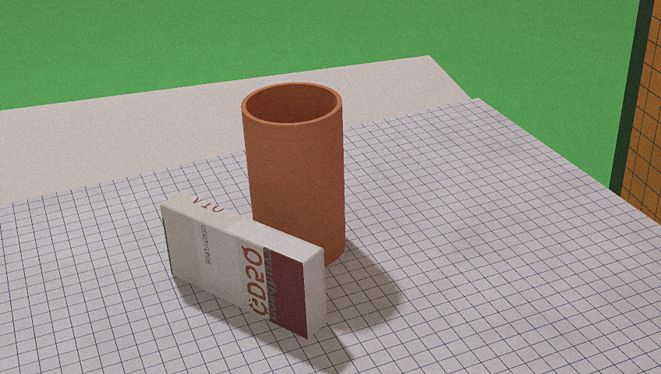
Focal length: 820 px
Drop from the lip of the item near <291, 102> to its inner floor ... 0.101 metres
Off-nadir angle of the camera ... 59°
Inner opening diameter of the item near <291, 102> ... 0.057 metres
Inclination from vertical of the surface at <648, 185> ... 0°
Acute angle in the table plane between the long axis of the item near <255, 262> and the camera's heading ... 52°
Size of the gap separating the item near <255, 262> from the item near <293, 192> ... 0.024 metres
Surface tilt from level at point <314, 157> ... 90°
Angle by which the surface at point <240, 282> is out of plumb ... 0°
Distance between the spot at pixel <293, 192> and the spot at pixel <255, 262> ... 0.053 metres
